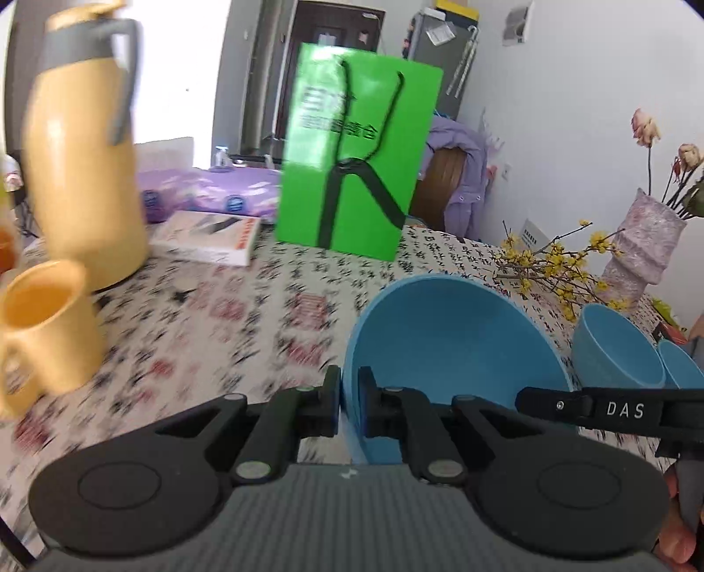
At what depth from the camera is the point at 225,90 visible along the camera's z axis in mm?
2185

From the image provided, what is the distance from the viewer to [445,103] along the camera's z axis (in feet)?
8.037

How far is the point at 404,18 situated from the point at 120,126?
460.0cm

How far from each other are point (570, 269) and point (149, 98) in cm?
291.9

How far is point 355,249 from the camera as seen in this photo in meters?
0.447

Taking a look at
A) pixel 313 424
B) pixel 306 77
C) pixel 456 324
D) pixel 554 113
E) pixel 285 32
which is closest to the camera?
pixel 313 424

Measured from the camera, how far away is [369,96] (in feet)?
1.096

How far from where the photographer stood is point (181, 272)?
0.346m

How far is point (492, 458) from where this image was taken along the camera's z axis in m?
0.062

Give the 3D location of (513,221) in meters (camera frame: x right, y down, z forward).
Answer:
(0.859, -0.382, 1.560)

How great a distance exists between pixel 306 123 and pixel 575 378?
449mm

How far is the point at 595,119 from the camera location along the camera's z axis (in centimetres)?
91.2

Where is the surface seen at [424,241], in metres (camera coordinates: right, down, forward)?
(0.121, -0.085, 0.532)

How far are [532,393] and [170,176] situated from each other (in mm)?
493

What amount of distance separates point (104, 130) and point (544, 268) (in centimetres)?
60.8

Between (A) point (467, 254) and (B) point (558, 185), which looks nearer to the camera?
(A) point (467, 254)

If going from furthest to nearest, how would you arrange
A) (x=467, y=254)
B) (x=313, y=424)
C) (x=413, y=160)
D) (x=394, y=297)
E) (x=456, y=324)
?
1. (x=467, y=254)
2. (x=413, y=160)
3. (x=456, y=324)
4. (x=394, y=297)
5. (x=313, y=424)

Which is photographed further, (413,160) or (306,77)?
(413,160)

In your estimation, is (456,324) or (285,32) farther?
(285,32)

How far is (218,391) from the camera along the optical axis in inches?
9.42

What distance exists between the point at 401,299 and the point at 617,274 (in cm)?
56.0

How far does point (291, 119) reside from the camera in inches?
14.01

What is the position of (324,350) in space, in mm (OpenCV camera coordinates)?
(-24, 52, 299)
